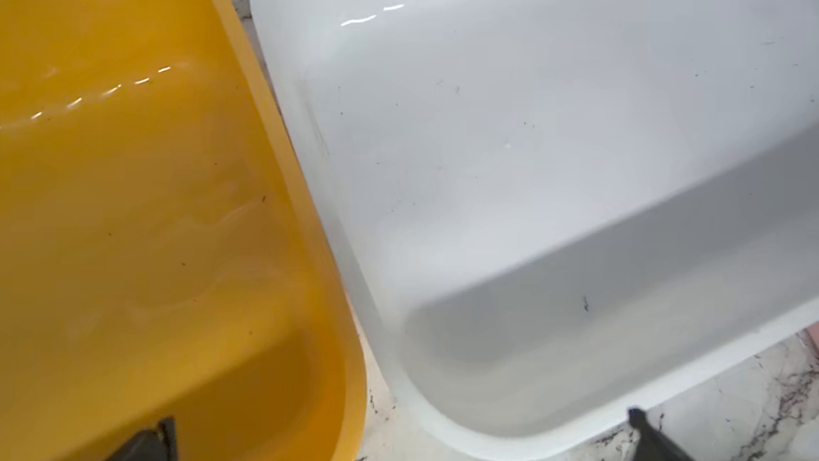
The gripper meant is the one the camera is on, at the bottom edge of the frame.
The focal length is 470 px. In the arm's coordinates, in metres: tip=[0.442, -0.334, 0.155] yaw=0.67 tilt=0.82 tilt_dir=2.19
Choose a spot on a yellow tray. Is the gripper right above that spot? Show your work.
Yellow tray: pixel (13, 256)
Where the gripper would land: (373, 404)
Gap right in the image ≈ -0.182 m
Gap up in the image ≈ 0.066 m
Image right, in the arm's axes = (cos(yaw), sin(yaw)) = (cos(0.67), sin(0.67)) = (0.784, 0.621)
Image up, in the arm's axes = (-sin(yaw), cos(yaw)) = (-0.621, 0.784)
Move = gap right × image right + gap up × image up = -0.182 × (0.784, 0.621) + 0.066 × (-0.621, 0.784) = (-0.184, -0.061) m
Goal = tip + move = (0.442, -0.334) + (-0.184, -0.061) = (0.258, -0.395) m
Length of the move = √((-0.184)² + (-0.061)²) = 0.194 m
Lined up (within 0.02 m)? 0.194 ≥ 0.02, so no
